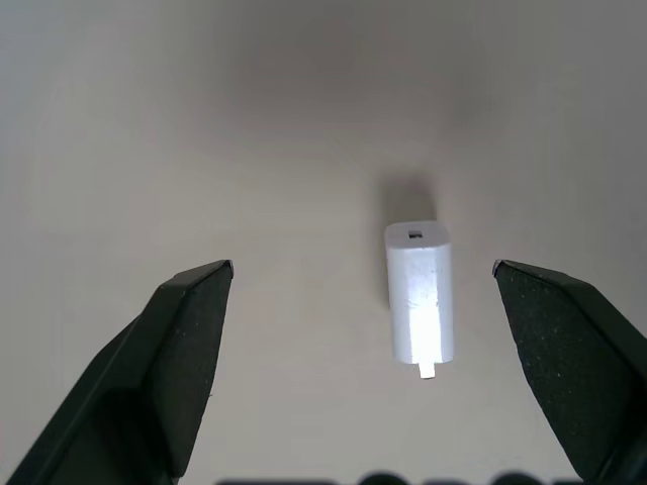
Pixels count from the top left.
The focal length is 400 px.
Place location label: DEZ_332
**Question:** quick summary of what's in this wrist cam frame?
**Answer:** A small white block-like object with a slot at one end and a tab at the other lies on a plain pale surface between two dark gripper fingers.

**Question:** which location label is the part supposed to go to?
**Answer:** DEZ_332

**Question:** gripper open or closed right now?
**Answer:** Open

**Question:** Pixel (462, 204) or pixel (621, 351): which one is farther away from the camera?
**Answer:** Pixel (462, 204) is the more distant one.

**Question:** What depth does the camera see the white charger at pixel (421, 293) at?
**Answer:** That's 0.141 m.

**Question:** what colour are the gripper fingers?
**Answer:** Black

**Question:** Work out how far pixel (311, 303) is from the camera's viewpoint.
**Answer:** Pixel (311, 303) sits about 0.171 m away.

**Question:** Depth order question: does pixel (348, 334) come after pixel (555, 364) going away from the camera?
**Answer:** yep

